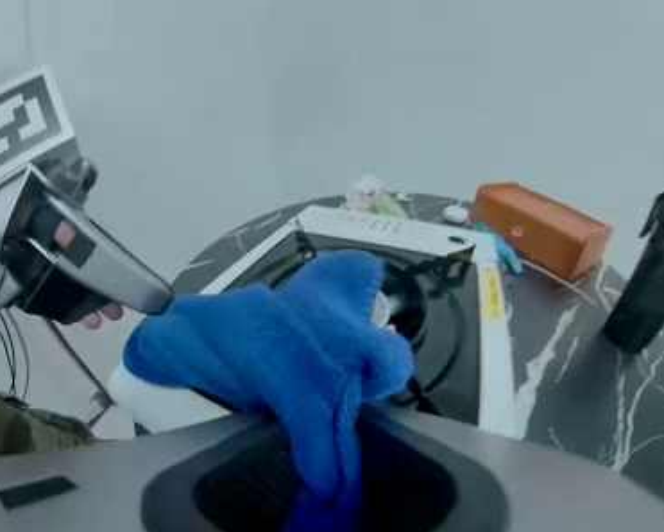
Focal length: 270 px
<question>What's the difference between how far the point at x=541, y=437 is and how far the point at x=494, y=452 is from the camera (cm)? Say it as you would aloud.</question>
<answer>Eleven centimetres.</answer>
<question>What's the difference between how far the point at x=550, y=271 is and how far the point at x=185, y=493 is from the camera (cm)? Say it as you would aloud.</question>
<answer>Thirty-four centimetres.</answer>
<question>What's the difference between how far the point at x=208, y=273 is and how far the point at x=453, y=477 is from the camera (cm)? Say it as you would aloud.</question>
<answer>Thirty-six centimetres.</answer>
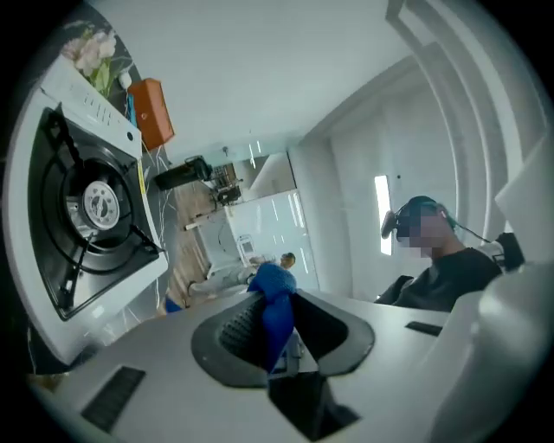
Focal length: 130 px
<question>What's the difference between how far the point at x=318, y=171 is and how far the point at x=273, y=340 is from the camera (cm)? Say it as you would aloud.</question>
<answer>Two hundred fifty-nine centimetres.</answer>
